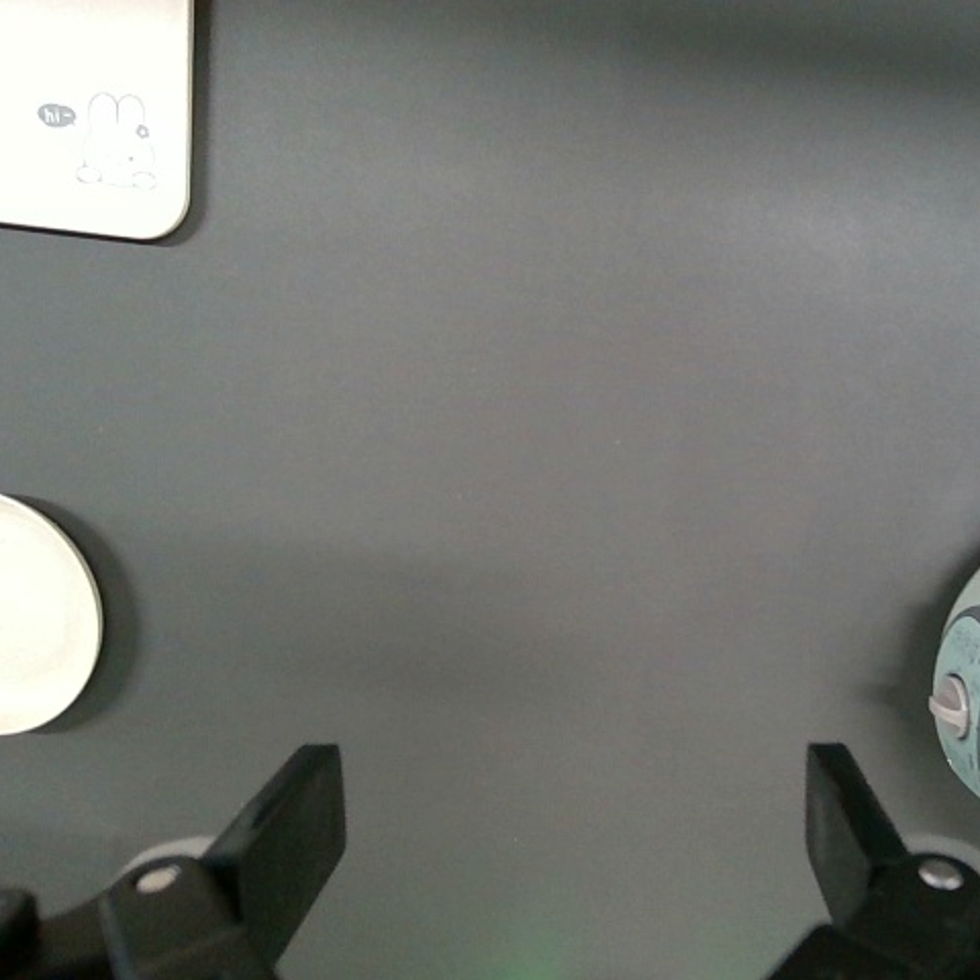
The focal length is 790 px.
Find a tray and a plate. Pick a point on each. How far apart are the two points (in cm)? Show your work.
Tray: pixel (66, 115), depth ≈ 55.8 cm
Plate: pixel (7, 609), depth ≈ 62.2 cm
Gap in the image plane ≈ 37.3 cm
Depth gap = 62.2 − 55.8 = 6.4 cm
Distance = √(gap in the image plane² + depth gap²) = √(37.3² + 6.4²) = 37.8 cm
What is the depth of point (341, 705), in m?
0.623
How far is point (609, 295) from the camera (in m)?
0.556
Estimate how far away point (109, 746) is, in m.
0.644
